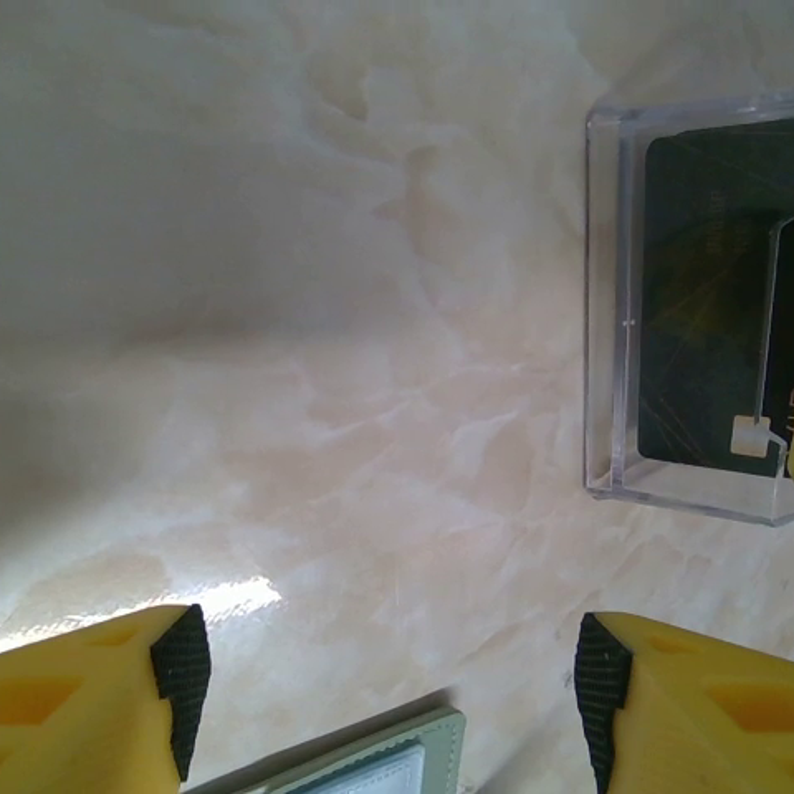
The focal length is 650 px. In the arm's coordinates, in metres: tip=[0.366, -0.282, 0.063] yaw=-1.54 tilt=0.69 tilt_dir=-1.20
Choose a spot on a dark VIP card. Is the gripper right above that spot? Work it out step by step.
Dark VIP card: at (738, 197)
Where the gripper would land: (251, 530)
Offset right in the picture ~ 0.111 m
Offset up in the picture ~ 0.067 m
Picture right, in the arm's axes = (cos(yaw), sin(yaw)) = (cos(-1.54), sin(-1.54)) = (0.031, -1.000)
Picture up, in the arm's axes = (-sin(yaw), cos(yaw)) = (1.000, 0.031)
Move = offset right * picture right + offset up * picture up = 0.111 * (0.031, -1.000) + 0.067 * (1.000, 0.031) = (0.070, -0.109) m
Goal = tip + move = (0.366, -0.282) + (0.070, -0.109) = (0.436, -0.391) m
Length of the move = sqrt(0.070**2 + (-0.109)**2) = 0.130 m
Lined up (within 0.02 m)? 0.130 >= 0.02, so no
